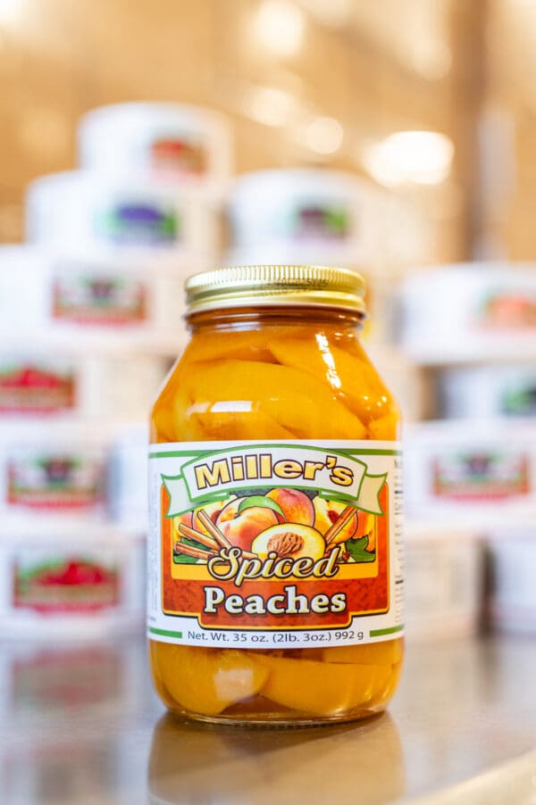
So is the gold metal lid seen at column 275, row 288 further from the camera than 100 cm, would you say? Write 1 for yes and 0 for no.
0

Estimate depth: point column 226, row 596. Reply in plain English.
The depth of point column 226, row 596 is 61.9 cm.

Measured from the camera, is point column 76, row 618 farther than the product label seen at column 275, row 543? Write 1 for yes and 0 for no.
1

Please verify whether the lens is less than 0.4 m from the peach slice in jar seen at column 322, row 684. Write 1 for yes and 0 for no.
0

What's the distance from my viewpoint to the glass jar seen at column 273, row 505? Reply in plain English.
The camera sees the glass jar seen at column 273, row 505 at a depth of 61.5 cm.

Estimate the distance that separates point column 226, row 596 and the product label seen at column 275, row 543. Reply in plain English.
The distance of point column 226, row 596 from the product label seen at column 275, row 543 is about 2.8 cm.

